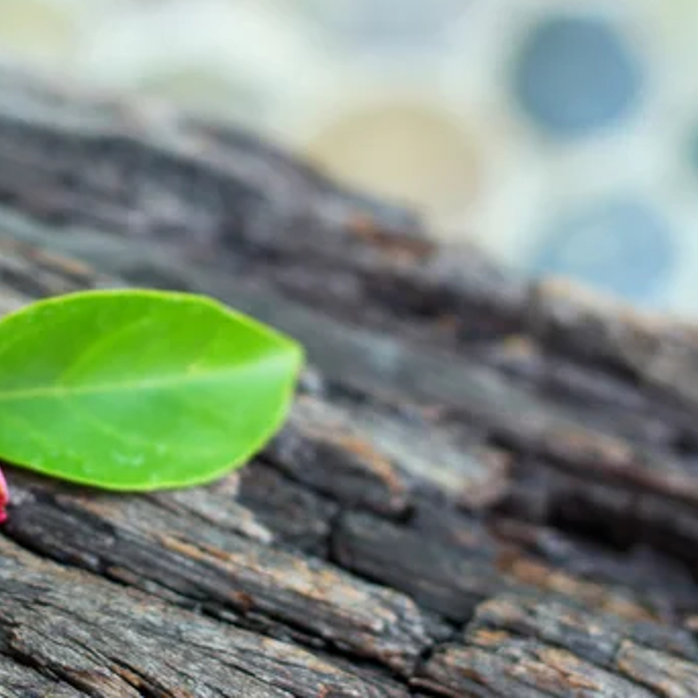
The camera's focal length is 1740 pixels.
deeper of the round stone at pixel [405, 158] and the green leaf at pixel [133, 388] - the round stone
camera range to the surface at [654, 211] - 59.9 cm
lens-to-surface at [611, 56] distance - 59.3 cm
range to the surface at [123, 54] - 59.9 cm
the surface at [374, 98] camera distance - 60.1 cm
